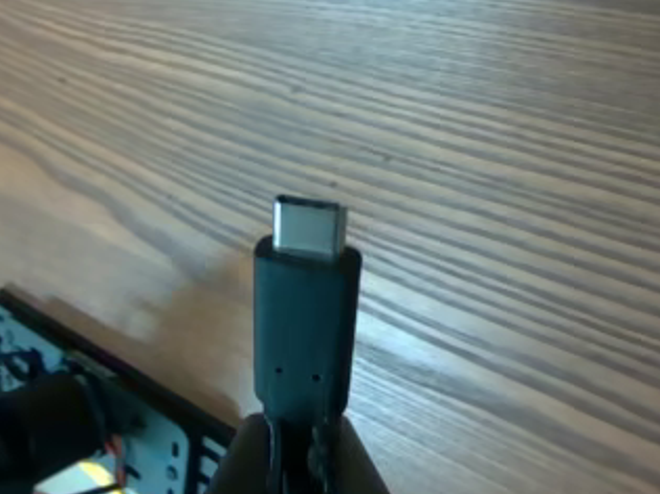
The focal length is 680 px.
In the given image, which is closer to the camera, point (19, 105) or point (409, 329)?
point (409, 329)

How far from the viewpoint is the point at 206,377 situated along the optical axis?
1.423 feet

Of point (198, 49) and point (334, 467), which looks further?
point (198, 49)

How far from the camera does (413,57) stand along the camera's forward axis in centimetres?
31.1

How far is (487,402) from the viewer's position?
32.7 centimetres

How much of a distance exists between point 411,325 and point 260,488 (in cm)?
27.4

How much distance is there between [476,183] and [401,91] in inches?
2.22

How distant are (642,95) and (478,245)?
0.306ft

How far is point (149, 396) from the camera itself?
17.20 inches

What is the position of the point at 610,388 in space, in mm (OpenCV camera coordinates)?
(117, 59, 294)

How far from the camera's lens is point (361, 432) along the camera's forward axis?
373 millimetres

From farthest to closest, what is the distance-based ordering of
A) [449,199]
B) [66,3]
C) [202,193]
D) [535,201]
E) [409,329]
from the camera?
1. [66,3]
2. [202,193]
3. [409,329]
4. [449,199]
5. [535,201]

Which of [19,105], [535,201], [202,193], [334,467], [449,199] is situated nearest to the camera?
[334,467]

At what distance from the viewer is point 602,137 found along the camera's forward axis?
0.898 feet

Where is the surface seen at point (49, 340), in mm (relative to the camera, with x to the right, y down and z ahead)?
(-202, 67, 484)

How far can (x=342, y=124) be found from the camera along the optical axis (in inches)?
13.38

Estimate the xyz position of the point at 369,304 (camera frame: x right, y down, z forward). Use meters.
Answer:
(0.020, 0.029, 0.352)

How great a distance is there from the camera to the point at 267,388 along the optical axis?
87 millimetres

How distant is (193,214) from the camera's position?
1.348 ft

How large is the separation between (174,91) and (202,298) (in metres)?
0.128

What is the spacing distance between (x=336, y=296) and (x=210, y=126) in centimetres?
32.4

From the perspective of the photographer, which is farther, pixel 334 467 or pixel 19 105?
pixel 19 105

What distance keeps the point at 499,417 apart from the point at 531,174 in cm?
11.5
